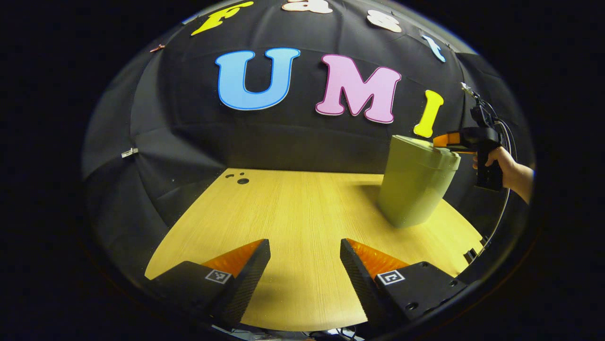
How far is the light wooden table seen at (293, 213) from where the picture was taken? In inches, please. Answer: 18.4 inches
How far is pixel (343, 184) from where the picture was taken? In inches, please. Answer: 25.9 inches
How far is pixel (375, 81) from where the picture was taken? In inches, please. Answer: 17.6 inches
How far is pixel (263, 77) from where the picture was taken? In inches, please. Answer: 17.5 inches
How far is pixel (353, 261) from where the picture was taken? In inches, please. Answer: 4.0 inches
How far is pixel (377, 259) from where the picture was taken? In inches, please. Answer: 3.7 inches
